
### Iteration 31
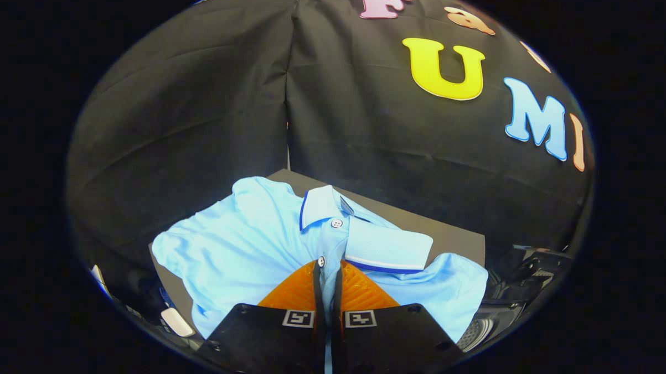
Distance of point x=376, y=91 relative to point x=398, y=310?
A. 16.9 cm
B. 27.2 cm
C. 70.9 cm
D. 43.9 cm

C. 70.9 cm

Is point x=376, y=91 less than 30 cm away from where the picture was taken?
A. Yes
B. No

B. No

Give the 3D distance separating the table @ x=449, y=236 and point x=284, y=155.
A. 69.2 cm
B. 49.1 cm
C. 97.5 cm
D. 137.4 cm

A. 69.2 cm


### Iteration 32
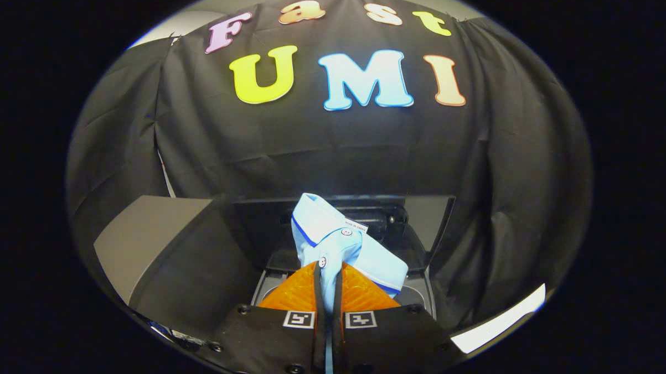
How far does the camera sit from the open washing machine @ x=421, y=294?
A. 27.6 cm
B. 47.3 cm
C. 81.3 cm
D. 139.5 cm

A. 27.6 cm

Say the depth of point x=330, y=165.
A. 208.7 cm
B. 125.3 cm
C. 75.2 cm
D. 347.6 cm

C. 75.2 cm

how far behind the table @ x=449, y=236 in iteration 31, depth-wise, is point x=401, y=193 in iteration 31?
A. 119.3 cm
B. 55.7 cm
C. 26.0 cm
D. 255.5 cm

B. 55.7 cm

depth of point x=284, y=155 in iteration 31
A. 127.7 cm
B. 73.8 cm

B. 73.8 cm

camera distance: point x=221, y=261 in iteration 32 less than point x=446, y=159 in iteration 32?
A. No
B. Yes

B. Yes

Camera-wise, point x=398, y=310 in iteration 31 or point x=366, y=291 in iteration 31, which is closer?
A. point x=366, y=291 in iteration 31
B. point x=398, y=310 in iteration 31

B. point x=398, y=310 in iteration 31

